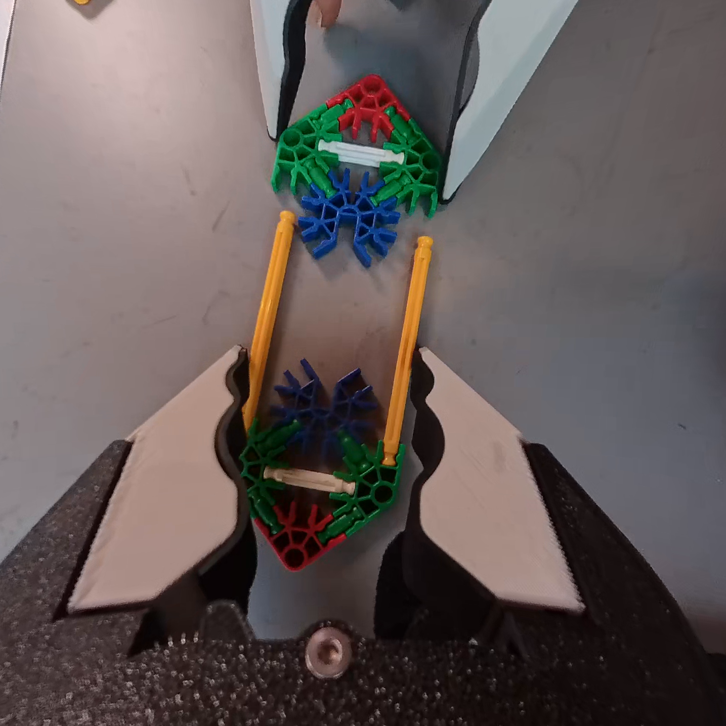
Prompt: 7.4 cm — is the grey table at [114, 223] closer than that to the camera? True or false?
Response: false

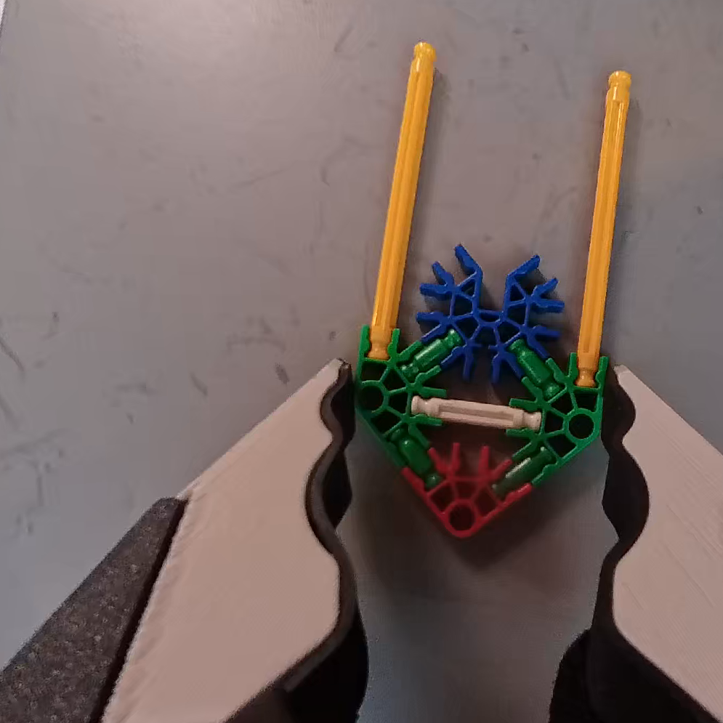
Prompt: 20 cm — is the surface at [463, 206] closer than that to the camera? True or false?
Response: true

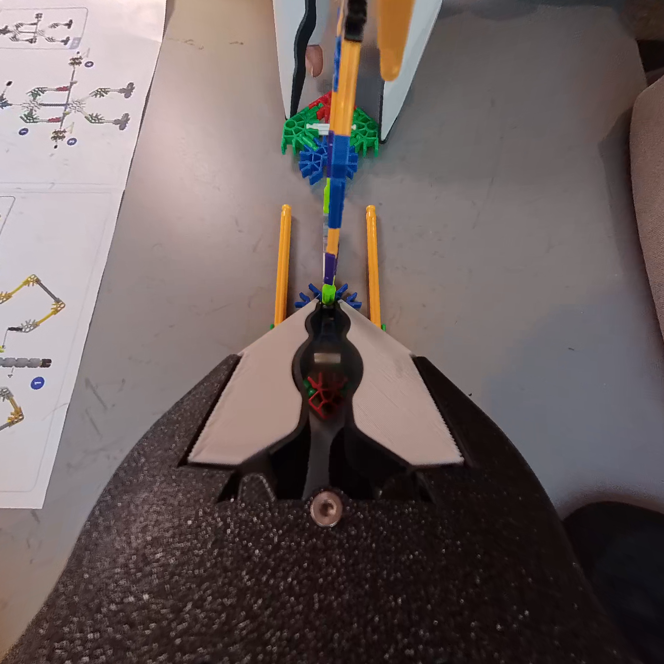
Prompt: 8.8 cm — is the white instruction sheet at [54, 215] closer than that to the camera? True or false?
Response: false

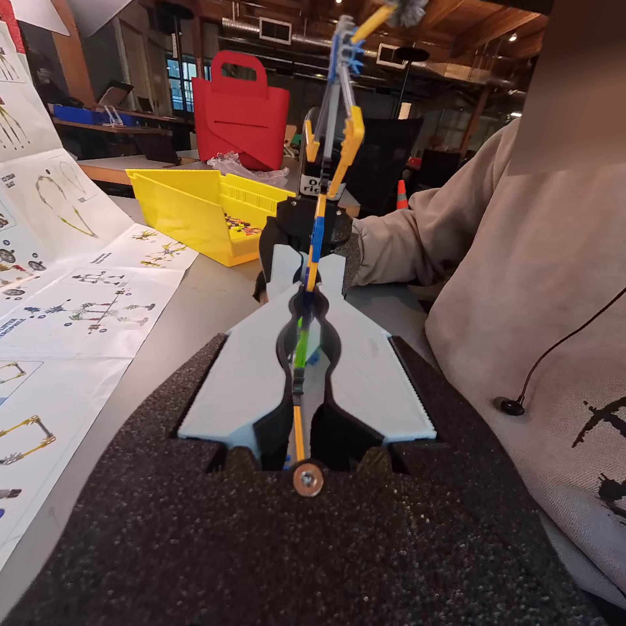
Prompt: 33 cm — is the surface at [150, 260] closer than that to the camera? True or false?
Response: false

